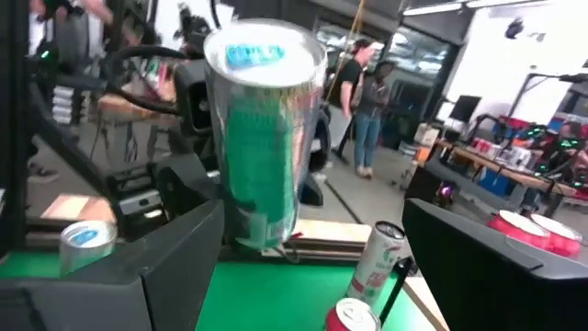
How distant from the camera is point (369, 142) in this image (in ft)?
13.33

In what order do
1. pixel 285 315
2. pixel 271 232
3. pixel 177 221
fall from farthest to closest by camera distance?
pixel 285 315 > pixel 271 232 > pixel 177 221

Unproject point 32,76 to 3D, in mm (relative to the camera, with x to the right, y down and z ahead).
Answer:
(-332, -109, 376)

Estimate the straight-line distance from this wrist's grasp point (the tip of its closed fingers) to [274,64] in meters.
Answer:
0.07

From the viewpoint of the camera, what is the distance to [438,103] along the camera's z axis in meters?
4.83

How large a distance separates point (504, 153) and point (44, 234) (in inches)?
144.12

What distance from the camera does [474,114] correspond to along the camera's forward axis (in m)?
3.88

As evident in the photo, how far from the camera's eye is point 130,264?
61 millimetres

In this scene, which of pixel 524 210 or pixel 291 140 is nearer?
pixel 291 140

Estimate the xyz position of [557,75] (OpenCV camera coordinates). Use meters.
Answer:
(3.318, -1.080, 3.682)

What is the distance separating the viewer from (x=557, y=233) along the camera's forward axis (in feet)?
1.20

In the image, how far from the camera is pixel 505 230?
35.3cm

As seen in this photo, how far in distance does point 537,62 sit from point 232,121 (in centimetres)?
515.1

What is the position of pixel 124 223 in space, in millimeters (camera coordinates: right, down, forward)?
(-120, 44, 212)

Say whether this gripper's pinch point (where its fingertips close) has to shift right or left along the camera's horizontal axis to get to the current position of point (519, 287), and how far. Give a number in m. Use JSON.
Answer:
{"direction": "right", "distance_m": 0.037}

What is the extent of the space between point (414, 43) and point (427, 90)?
0.79m

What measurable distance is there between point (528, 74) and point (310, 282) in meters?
4.79

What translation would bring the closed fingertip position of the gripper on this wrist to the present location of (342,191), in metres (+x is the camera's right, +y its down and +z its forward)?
(0.558, 0.315, 3.282)

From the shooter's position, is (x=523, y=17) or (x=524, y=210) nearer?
(x=524, y=210)

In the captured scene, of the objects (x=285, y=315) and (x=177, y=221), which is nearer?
(x=177, y=221)

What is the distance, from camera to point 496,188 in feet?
10.22

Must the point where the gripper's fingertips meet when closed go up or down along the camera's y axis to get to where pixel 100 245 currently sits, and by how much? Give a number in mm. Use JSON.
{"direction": "down", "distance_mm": 74}

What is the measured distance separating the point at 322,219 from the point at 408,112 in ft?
10.40

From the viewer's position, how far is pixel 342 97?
9.159 feet

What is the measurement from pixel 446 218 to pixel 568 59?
509.8 cm

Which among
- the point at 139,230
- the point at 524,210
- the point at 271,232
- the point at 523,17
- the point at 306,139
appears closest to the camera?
the point at 306,139

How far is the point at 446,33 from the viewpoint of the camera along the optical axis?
4646mm
